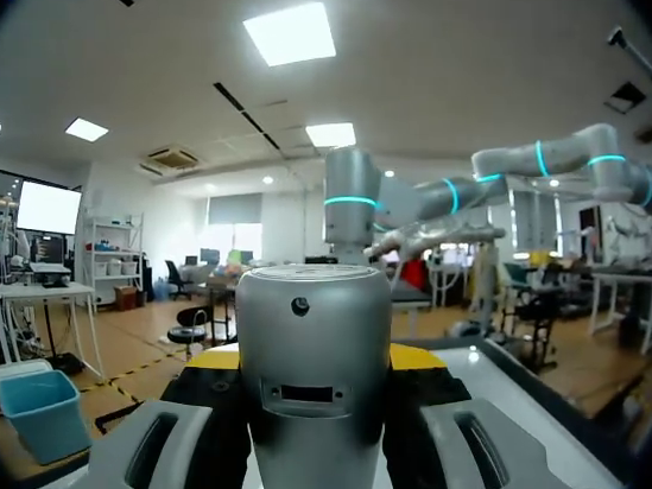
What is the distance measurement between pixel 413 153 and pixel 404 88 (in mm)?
1698

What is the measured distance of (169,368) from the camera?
1.685 metres

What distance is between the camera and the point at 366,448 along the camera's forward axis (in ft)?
0.224

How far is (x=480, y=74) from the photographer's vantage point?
1.616 meters

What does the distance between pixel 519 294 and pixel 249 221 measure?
4.782 metres

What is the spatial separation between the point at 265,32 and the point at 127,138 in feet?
8.692

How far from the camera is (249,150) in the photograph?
3.575 metres

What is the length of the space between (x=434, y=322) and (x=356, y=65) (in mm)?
3178

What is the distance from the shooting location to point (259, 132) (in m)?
3.019

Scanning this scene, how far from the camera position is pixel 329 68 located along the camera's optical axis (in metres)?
1.846

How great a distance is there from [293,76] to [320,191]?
299.6cm

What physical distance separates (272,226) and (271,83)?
3.186 metres

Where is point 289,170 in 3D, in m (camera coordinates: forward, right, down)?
(4.318, -0.653, -1.321)

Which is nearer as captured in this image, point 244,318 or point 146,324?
point 244,318

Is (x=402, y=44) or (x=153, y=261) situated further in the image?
(x=153, y=261)

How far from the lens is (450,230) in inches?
54.90

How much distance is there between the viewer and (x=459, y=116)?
2.452 m

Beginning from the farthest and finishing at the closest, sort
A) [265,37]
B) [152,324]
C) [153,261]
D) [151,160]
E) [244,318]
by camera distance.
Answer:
1. [153,261]
2. [151,160]
3. [152,324]
4. [265,37]
5. [244,318]

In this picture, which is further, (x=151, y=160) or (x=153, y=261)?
(x=153, y=261)

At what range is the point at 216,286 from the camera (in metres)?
1.999

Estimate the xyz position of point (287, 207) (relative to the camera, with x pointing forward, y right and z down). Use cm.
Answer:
(492.9, -75.4, -74.2)

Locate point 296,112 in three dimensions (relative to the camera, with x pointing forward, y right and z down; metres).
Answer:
(2.596, -0.336, -1.521)

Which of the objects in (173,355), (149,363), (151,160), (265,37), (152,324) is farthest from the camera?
(151,160)
